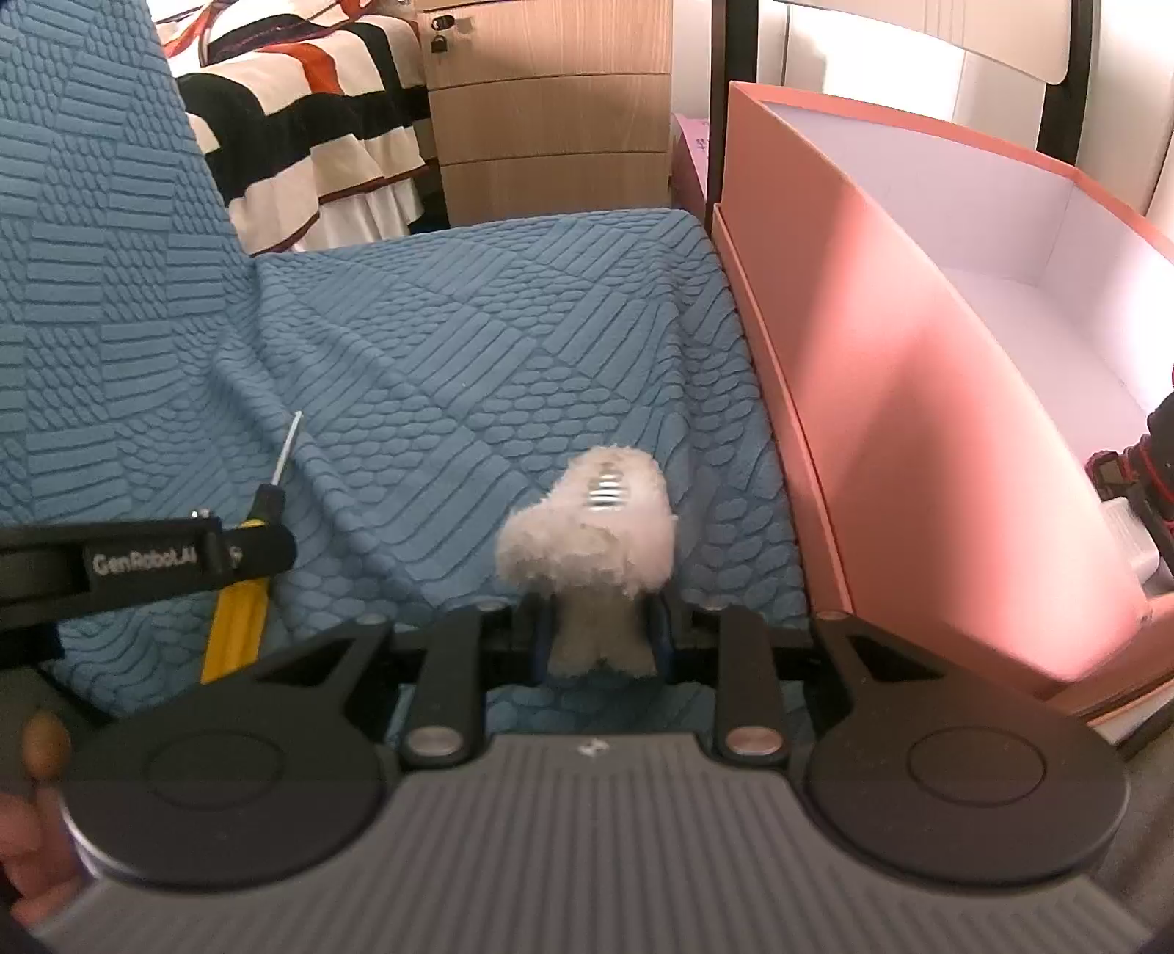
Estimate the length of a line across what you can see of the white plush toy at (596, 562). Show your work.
True size ≈ 3.6 cm
Opposite edges: (497, 562), (672, 562)
Size in pixels = 672 − 497 = 175 px
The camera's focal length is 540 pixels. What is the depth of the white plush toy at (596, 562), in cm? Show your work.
Distance from the camera = focal length × true size ÷ size in pixels = 540 × 3.6 ÷ 175 = 11.1 cm
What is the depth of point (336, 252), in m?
0.380
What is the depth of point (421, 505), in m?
0.215
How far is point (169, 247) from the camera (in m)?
0.278
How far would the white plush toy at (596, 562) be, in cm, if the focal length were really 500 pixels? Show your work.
Distance from the camera = focal length × true size ÷ size in pixels = 500 × 3.6 ÷ 175 = 10.3 cm
